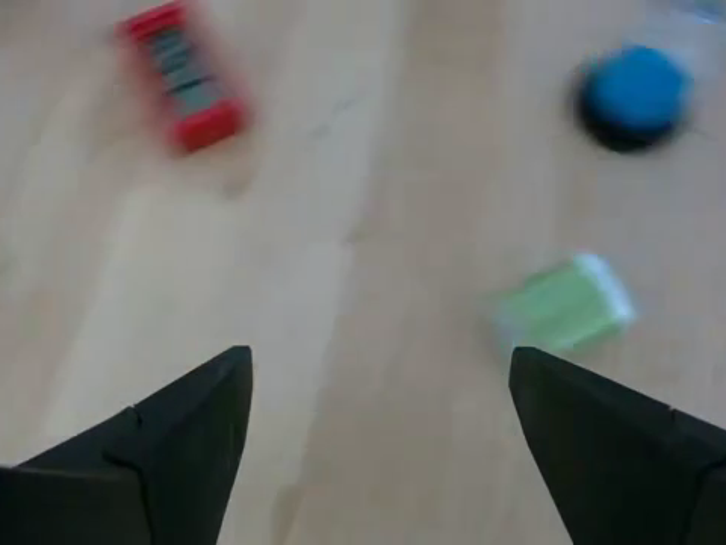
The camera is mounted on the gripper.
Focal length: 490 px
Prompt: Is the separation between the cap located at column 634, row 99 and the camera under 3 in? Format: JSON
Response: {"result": false}

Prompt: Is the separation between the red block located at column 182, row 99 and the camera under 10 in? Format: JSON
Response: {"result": true}

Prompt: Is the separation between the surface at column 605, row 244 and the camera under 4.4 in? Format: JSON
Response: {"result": false}

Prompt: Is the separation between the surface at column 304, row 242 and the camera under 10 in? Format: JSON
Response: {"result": true}

